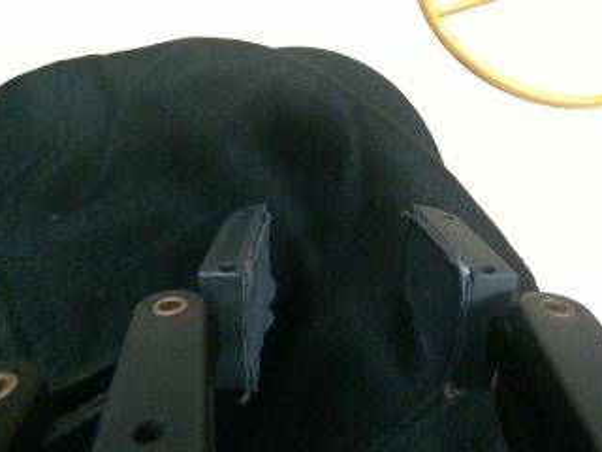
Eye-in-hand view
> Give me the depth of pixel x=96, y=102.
16.0 centimetres
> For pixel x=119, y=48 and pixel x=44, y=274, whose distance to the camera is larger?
pixel x=119, y=48
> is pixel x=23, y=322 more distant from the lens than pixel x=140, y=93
nope
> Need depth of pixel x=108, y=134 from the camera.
15.5 centimetres
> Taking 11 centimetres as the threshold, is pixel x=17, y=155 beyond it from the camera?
yep
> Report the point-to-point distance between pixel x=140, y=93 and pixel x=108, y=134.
2.0 centimetres
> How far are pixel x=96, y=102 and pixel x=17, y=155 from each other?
3.5 centimetres
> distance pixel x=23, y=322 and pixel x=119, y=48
14.8 centimetres
